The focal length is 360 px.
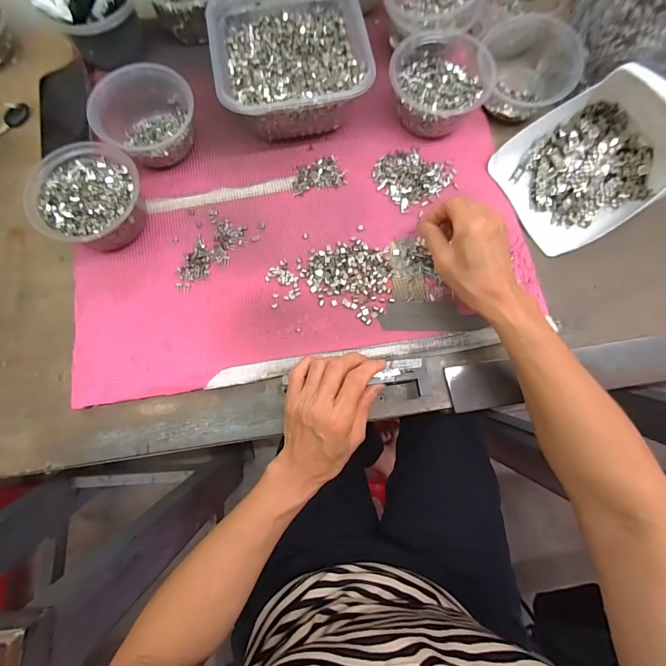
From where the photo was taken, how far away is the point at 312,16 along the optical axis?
0.435 metres

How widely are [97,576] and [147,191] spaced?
531 millimetres

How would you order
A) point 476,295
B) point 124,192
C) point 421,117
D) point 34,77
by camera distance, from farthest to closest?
point 34,77, point 421,117, point 124,192, point 476,295

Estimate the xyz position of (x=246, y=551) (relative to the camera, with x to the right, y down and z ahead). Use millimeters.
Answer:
(-81, 204, 328)

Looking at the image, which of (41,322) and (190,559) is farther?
(41,322)

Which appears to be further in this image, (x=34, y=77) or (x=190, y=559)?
(x=34, y=77)

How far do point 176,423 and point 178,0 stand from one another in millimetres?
512

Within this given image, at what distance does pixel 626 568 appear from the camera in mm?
272

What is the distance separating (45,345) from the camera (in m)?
0.400

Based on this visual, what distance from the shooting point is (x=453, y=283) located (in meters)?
0.342

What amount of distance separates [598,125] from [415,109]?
0.727 feet

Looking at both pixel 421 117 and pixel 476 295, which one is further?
pixel 421 117

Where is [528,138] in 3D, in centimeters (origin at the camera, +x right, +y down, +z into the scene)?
(23.5, -23.4, 43.5)

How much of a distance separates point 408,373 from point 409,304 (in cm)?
8.2

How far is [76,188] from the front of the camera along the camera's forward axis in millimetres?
366

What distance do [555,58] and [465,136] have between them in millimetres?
141

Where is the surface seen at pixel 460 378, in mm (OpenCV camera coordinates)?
(138, 49, 388)

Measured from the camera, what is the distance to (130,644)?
30.0cm

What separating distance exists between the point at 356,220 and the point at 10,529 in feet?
2.881

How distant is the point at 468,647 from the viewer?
279mm

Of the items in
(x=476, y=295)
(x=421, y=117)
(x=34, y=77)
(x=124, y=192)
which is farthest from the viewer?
(x=34, y=77)

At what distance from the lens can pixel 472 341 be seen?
394 millimetres

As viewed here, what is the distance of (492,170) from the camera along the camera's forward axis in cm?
43.8
